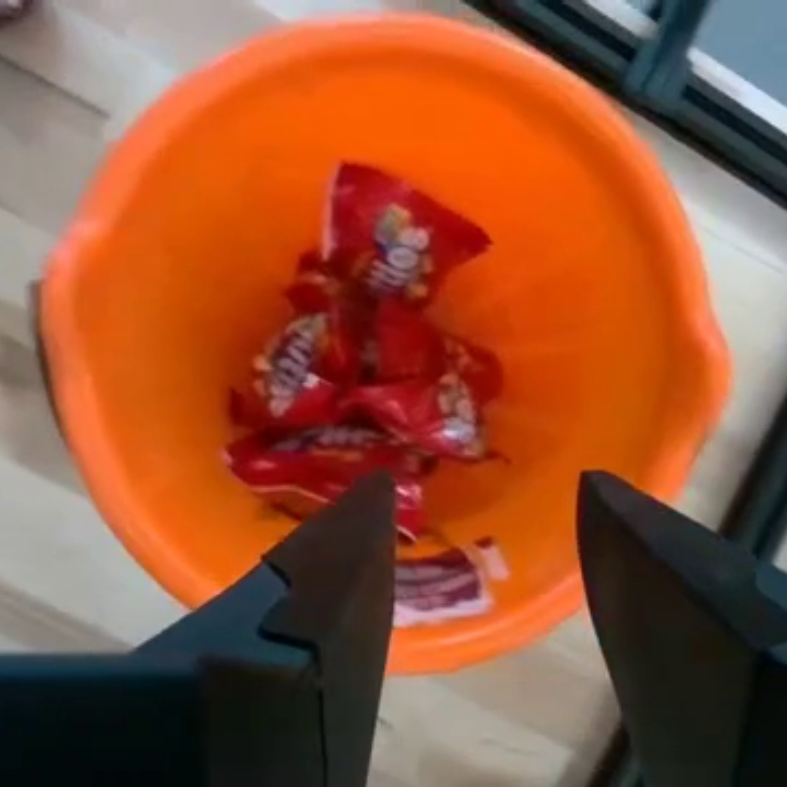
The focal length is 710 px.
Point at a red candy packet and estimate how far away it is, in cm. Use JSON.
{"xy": [401, 239], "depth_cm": 25.6}
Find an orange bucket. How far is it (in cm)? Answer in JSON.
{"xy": [409, 95], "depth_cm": 20.1}
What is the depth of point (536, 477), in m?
0.242
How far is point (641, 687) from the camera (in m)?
0.085
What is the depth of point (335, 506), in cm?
9.1
